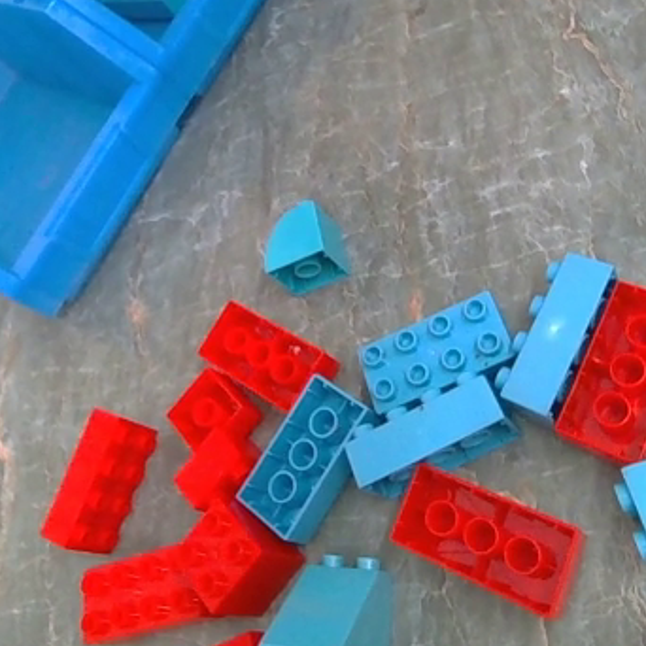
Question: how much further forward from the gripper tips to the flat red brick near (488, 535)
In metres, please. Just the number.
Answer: 0.129

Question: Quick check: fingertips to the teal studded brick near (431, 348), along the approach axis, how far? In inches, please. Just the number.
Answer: 7.6

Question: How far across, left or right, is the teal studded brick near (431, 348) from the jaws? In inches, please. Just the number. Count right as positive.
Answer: 1.8

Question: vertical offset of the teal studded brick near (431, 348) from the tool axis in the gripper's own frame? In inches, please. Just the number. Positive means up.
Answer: -4.2

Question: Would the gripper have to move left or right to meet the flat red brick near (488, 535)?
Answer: right

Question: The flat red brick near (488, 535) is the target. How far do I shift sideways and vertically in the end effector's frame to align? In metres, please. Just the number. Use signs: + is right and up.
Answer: 0.062, -0.145

